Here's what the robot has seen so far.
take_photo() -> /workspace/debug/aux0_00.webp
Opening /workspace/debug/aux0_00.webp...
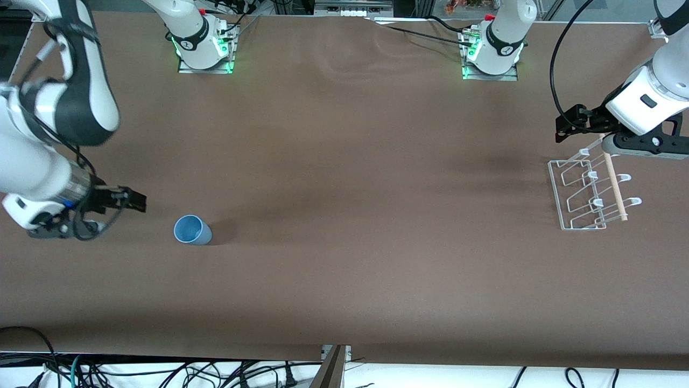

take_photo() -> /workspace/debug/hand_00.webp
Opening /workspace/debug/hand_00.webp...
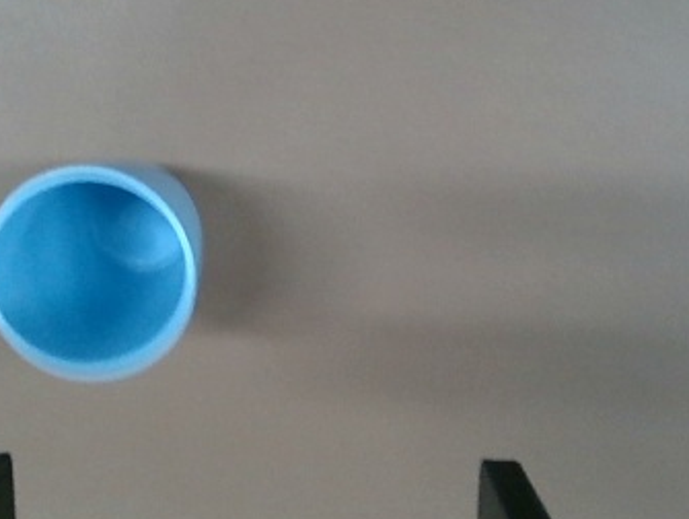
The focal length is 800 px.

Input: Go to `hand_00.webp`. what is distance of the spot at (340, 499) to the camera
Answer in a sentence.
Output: The camera is separated from the spot at (340, 499) by 432 millimetres.
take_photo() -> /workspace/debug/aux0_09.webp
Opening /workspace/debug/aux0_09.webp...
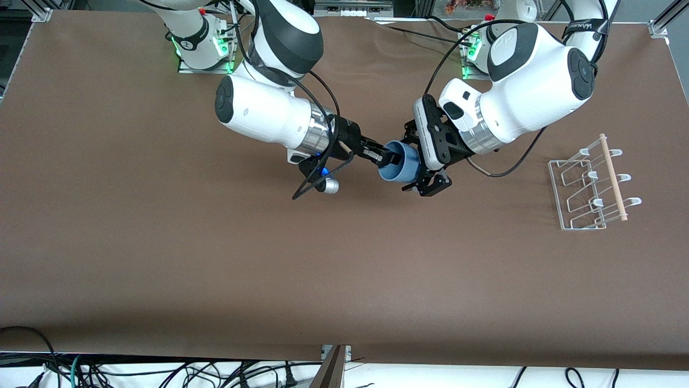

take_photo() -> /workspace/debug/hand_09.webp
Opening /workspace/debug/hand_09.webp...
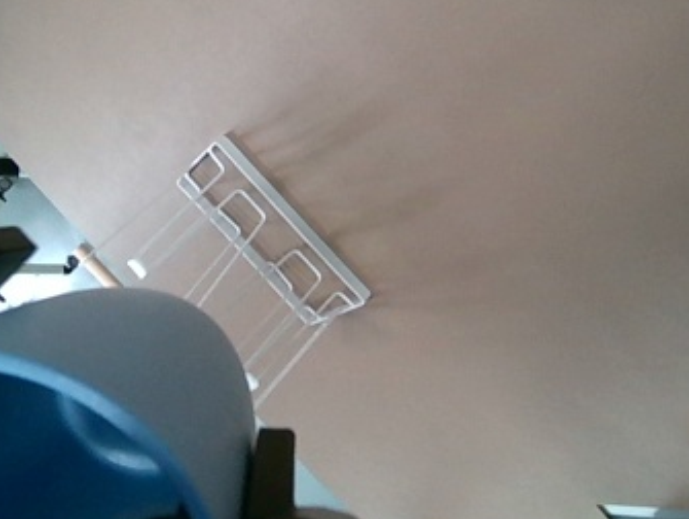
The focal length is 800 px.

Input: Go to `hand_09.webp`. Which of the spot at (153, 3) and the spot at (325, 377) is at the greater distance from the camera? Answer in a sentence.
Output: Comparing the spot at (153, 3) with the spot at (325, 377), the object at greater depth is the spot at (325, 377).
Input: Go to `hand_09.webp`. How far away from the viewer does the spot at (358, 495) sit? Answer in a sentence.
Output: The spot at (358, 495) sits 1277 millimetres from the camera.
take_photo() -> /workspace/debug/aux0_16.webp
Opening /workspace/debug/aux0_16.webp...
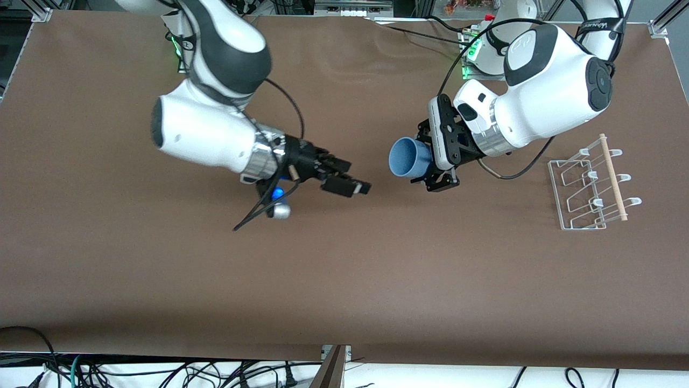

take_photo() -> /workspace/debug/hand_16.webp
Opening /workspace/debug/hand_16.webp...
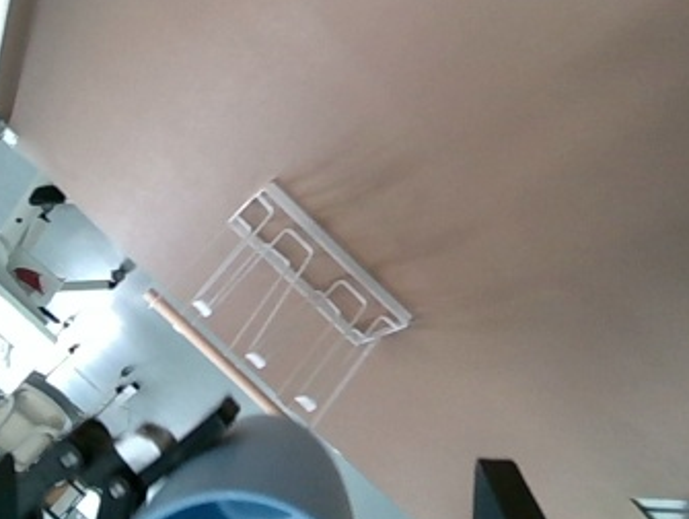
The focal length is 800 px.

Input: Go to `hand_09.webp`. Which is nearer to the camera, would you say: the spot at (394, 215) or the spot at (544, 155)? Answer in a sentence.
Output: Of the two, the spot at (394, 215) and the spot at (544, 155), the one nearest the camera is the spot at (544, 155).
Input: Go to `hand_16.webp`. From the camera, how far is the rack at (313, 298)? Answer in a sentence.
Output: Looking through the camera, the rack at (313, 298) is about 1023 millimetres away.
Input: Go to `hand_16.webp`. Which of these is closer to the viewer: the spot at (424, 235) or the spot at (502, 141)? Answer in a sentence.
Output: Between the spot at (424, 235) and the spot at (502, 141), the one that comes first in depth is the spot at (502, 141).
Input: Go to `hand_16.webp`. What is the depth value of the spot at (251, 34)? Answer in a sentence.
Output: Along the camera's viewing axis, the spot at (251, 34) is 730 millimetres out.
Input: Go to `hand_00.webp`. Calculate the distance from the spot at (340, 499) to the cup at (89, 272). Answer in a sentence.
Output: The actual distance between the spot at (340, 499) and the cup at (89, 272) is close to 178 millimetres.
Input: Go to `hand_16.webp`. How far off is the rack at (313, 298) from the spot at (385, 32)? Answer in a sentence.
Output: The straight-line distance between the spot at (385, 32) and the rack at (313, 298) is 462 millimetres.
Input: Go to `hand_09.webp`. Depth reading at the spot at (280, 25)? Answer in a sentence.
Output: The spot at (280, 25) has a depth from the camera of 643 millimetres.
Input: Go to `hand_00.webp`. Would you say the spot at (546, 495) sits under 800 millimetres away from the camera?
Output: yep
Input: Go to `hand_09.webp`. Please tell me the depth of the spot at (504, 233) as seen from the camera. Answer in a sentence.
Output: From the lens, the spot at (504, 233) is about 655 millimetres away.
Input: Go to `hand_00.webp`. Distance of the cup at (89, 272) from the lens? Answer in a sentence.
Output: The cup at (89, 272) sits 371 millimetres from the camera.
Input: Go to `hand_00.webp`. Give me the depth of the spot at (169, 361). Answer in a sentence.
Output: The distance between the lens and the spot at (169, 361) is 410 millimetres.
